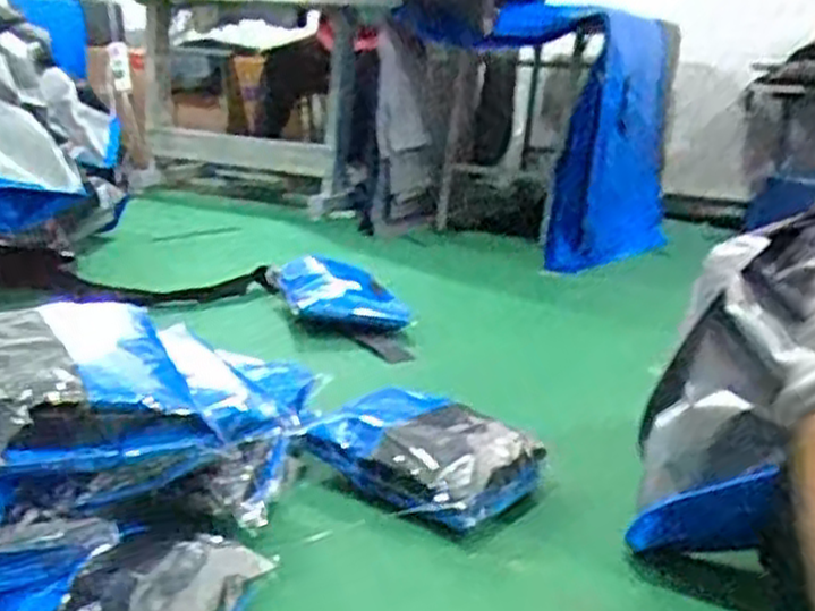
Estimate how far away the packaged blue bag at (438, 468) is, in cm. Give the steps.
Endpoints: (315, 418), (529, 496)
Real size ≈ 32.7 cm
Size in pixels = √((529 - 315)² + (496 - 418)²) = 228 px
Focal length ≈ 900 px
Depth = focal length · real size / size in pixels = 900 · 32.7 / 228 = 129.1 cm
